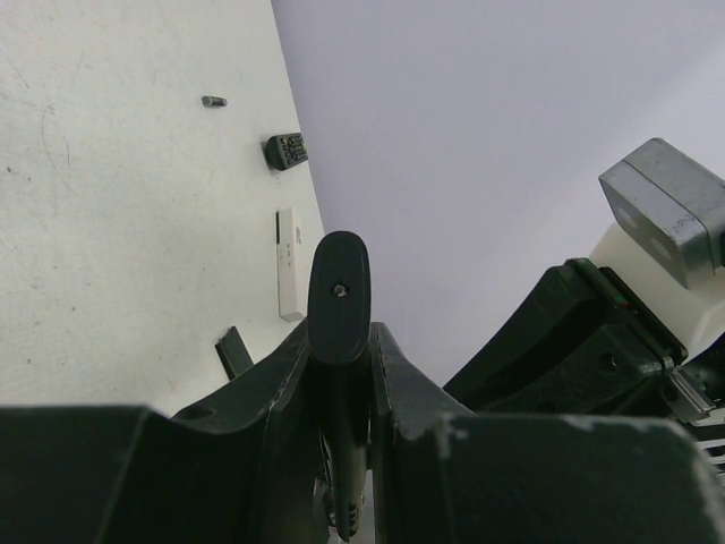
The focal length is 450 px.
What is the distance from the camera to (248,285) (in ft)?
1.555

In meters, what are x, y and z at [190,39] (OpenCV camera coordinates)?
(-0.178, -0.250, 0.464)

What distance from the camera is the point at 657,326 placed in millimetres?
169

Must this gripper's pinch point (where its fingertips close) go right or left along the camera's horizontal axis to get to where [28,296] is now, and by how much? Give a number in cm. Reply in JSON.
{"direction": "left", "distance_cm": 16.6}

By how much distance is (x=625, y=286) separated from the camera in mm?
182

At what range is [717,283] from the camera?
14.7 cm

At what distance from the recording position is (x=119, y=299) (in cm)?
28.7

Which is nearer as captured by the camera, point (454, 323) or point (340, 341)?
point (340, 341)

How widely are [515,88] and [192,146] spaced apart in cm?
59.0

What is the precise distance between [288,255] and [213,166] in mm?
153

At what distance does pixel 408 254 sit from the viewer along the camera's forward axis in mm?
828

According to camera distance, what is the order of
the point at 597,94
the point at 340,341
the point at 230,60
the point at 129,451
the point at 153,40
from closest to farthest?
the point at 129,451, the point at 340,341, the point at 153,40, the point at 230,60, the point at 597,94

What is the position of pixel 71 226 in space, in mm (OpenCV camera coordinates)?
(-172, -30, 262)

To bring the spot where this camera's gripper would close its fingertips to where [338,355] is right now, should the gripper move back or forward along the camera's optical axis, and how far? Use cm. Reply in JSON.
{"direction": "back", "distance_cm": 5.7}

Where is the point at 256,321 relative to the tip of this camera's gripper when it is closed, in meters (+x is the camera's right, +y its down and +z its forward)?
(-0.105, 0.030, 0.325)

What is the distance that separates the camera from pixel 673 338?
6.49 inches

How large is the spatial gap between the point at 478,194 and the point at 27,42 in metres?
0.675

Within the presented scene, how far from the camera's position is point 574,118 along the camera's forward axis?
0.757m

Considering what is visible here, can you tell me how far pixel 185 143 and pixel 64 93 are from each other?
0.133 meters

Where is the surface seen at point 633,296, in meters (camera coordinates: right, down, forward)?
(0.110, 0.008, 0.178)

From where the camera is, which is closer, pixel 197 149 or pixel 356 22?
pixel 197 149

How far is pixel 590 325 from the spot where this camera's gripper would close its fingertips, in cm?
10.8

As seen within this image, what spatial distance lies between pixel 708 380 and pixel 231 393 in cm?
22.0

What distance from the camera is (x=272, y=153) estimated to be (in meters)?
0.596

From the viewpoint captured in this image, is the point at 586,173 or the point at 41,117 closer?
the point at 41,117

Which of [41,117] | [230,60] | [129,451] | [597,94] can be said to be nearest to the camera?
[129,451]

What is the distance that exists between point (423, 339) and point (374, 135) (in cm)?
38.9
